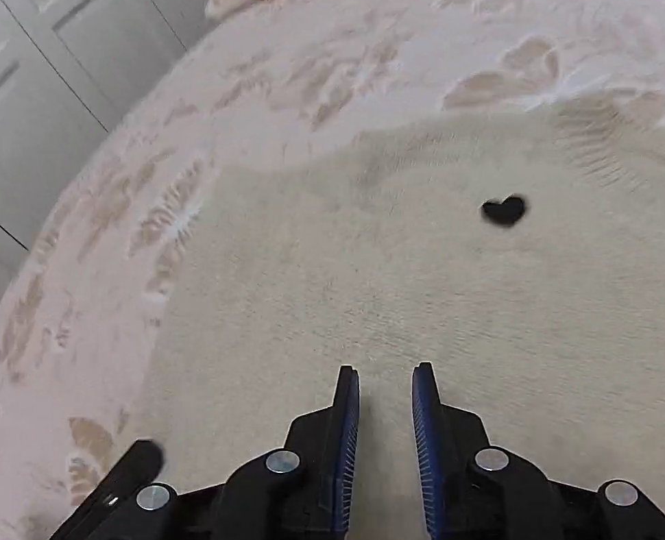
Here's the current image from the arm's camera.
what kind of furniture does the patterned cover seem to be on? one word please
bed
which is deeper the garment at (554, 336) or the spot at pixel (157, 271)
The spot at pixel (157, 271).
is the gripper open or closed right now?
open, with nothing between the jaws
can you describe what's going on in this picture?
a beige knitted piece of fabric, probably a sweater, is spread out on a pale pink cover with a tan leafy pattern. there's a small black heart on the knit, and the black jaws of a gripper reach in from the bottom. white panelled doors show in the top left corner.
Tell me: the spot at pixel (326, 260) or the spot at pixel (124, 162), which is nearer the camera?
The spot at pixel (326, 260).
